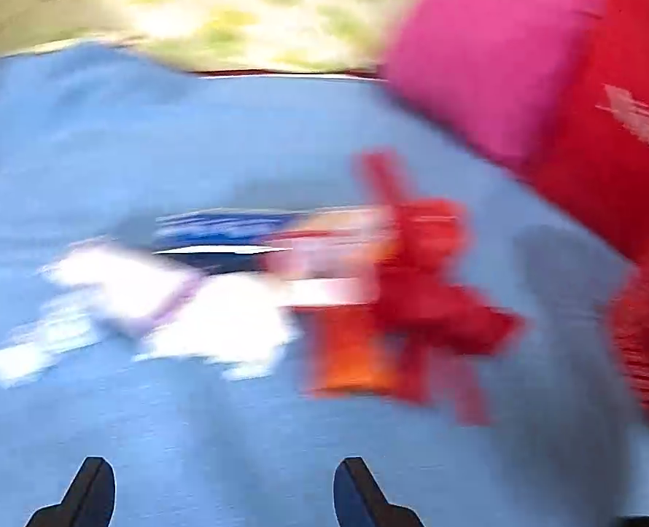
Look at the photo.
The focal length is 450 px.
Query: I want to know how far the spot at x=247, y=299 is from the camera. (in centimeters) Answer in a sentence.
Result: Measured from the camera, the spot at x=247, y=299 is 26.7 centimeters away.
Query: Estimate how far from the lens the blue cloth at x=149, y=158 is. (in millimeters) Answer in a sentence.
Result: From where the picture was taken, the blue cloth at x=149, y=158 is about 472 millimeters away.
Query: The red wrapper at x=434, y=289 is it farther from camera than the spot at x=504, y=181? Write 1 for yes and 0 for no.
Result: 0
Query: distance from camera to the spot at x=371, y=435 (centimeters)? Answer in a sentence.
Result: Relative to the camera, the spot at x=371, y=435 sits at a depth of 26.5 centimeters.
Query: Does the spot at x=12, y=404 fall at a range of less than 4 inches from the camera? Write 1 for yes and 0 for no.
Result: 0
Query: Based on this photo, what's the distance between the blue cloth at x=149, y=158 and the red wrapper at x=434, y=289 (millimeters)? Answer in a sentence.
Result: The distance separating the blue cloth at x=149, y=158 and the red wrapper at x=434, y=289 is roughly 350 millimeters.
